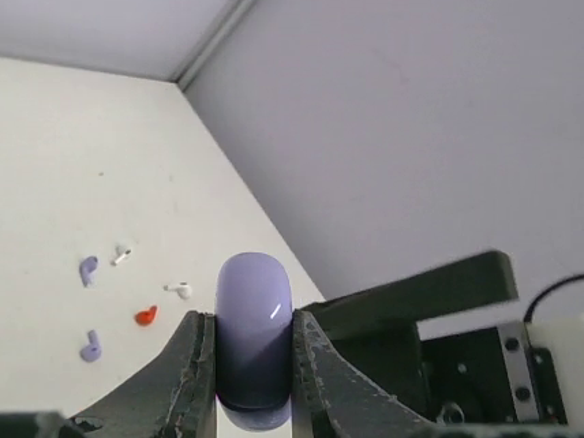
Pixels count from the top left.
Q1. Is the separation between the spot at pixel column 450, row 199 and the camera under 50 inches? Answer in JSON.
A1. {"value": true}

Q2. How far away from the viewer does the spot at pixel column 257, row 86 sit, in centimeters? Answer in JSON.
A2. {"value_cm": 90.0}

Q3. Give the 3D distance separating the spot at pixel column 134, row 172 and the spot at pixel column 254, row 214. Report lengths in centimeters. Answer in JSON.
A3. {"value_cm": 21.6}

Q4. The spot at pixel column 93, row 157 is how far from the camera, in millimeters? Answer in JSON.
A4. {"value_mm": 656}

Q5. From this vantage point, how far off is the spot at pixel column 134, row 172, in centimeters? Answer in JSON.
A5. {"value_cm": 69.4}

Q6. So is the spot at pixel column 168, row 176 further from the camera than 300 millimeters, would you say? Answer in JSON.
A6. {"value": true}

